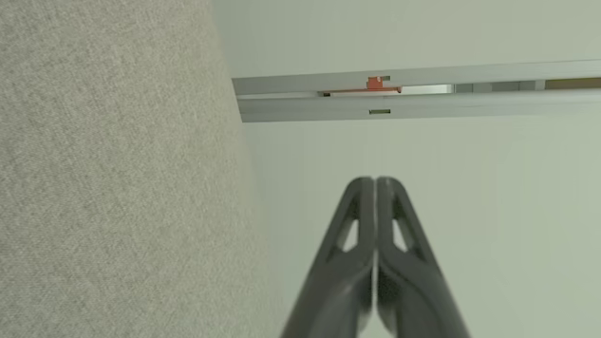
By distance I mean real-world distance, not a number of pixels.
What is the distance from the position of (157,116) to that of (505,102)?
592 millimetres

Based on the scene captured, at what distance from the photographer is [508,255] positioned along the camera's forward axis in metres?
0.851

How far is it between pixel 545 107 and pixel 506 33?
13.9 cm

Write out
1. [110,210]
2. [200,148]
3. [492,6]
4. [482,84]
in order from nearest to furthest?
1. [110,210]
2. [200,148]
3. [492,6]
4. [482,84]

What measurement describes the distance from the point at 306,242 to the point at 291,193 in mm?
114

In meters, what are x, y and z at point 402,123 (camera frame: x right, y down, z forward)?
(0.169, -0.075, 0.752)

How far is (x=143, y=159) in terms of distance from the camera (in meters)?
0.267

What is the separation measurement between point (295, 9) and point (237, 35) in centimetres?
10.1

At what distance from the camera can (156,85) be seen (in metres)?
0.283

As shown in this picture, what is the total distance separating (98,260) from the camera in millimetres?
228

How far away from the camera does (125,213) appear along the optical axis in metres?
0.250

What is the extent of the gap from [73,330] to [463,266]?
2.618 feet

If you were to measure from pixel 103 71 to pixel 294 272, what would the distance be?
2.510 feet

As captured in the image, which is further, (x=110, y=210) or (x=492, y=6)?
(x=492, y=6)

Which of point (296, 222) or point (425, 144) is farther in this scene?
point (296, 222)

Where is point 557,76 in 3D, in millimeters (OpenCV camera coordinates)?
(397, -144, 671)

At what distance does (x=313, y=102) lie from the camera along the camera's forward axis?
30.23 inches

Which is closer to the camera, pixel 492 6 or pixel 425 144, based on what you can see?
pixel 492 6

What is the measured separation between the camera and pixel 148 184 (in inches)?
10.60

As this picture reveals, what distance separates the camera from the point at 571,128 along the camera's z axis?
0.704 m

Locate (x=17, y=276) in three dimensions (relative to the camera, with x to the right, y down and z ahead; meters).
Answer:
(-0.106, 0.041, 0.186)

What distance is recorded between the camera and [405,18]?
67.0 cm

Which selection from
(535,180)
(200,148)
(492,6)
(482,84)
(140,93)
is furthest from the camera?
(535,180)
